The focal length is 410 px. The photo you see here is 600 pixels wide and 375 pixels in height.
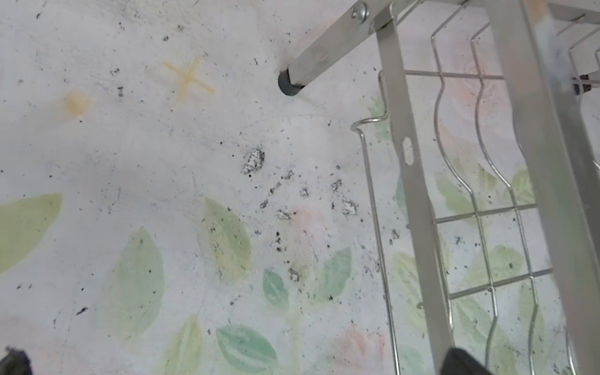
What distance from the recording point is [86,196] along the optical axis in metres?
0.194

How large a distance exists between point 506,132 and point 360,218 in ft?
0.545

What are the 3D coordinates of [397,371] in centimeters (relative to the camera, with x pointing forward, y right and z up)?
(27.2, 5.5, -10.1)

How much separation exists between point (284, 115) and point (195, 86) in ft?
0.191

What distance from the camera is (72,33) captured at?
19.9cm

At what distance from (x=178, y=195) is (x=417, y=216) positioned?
0.387 feet

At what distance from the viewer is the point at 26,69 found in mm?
186

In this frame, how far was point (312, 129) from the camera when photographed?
0.268 metres

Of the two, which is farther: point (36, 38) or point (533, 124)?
point (36, 38)

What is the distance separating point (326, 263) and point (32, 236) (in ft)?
0.525

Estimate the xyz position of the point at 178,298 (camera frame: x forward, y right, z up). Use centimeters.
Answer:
(21.0, -6.3, -5.2)

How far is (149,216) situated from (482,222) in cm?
24.3

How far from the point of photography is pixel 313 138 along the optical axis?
0.267m

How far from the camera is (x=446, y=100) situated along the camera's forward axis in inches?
13.19

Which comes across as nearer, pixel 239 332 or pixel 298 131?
pixel 239 332

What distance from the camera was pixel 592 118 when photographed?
43.3cm

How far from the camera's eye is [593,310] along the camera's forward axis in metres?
0.124

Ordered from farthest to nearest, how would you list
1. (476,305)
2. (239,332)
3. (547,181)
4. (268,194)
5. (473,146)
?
1. (473,146)
2. (476,305)
3. (268,194)
4. (239,332)
5. (547,181)

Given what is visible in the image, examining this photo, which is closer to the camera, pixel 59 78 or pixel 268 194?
pixel 59 78

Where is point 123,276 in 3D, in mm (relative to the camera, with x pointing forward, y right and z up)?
(198, -88, -40)

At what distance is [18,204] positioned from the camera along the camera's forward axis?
178mm

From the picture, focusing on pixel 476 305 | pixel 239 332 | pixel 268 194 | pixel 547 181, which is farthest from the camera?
pixel 476 305

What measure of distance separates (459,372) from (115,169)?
0.559 ft
